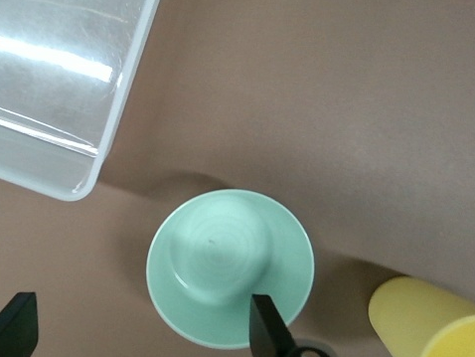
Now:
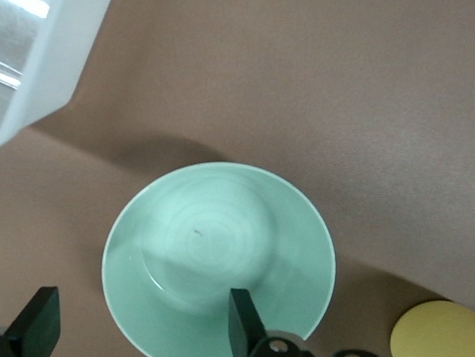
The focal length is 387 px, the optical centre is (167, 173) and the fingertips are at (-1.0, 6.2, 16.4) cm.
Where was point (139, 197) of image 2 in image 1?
[168, 220]
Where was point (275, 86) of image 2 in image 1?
[258, 128]
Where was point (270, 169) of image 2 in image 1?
[262, 191]
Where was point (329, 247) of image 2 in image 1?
[309, 249]
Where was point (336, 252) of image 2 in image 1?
[315, 250]
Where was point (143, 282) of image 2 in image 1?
[173, 283]
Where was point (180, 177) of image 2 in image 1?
[196, 202]
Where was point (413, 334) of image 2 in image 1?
[386, 303]
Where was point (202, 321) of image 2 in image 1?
[217, 308]
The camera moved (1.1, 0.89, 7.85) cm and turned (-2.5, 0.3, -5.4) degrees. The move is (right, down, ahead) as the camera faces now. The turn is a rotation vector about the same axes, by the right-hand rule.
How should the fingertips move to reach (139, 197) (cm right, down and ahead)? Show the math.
In image 1: (168, 220)
Lens distortion: small
Corrected for the turn = (168, 220) rotated by (2.5, -0.3, 5.4) degrees = (162, 203)
Disparity in x = 162 − 139 = 23 px
Pixels from centre = 162 − 167 = -5 px
Depth = (focal length × move right − pixels from centre × move ahead) / disparity = (387 × 1.1 − (-5) × 7.85) / 23 = (425.7 − (-39.25)) / 23 = 464.95 / 23 = 20.2 cm
Right of the camera = (x − centre x) × depth / focal length = (139 − 167) × 20.2 / 387 = -1.5 cm
Down from the camera = (y − centre y) × depth / focal length = (197 − 173) × 20.2 / 387 = 1.3 cm
Offset = (right, down, depth) − fingertips = (-1.5, 1.3, 20.2) − (-1.0, 6.2, 16.4) = (-0.5, -4.9, 3.8) cm
If I closed now, would that point be between the fingertips? no
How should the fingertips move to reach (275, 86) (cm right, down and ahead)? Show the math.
In image 1: (258, 128)
Lens distortion: small
Corrected for the turn = (258, 128) rotated by (2.5, -0.3, 5.4) degrees = (261, 120)
Disparity in y = 120 − 86 = 34 px
Pixels from centre = 120 − 173 = -53 px
Depth = (focal length × move down − pixels from centre × move ahead) / disparity = (387 × 0.89 − (-53) × 7.85) / 34 = (344.43 − (-416.05)) / 34 = 760.48 / 34 = 22.4 cm
Right of the camera = (x − centre x) × depth / focal length = (275 − 167) × 22.4 / 387 = 6.3 cm
Down from the camera = (y − centre y) × depth / focal length = (86 − 173) × 22.4 / 387 = -5.0 cm
Offset = (right, down, depth) − fingertips = (6.3, -5.0, 22.4) − (-1.0, 6.2, 16.4) = (7.3, -11.2, 6.0) cm
If I closed now, would that point be between the fingertips? no
